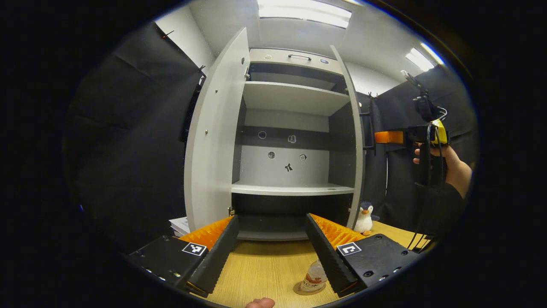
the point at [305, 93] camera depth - 19.6 inches
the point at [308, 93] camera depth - 19.3 inches
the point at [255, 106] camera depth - 25.1 inches
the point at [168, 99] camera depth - 26.2 inches
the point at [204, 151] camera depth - 8.3 inches
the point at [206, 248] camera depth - 2.5 inches
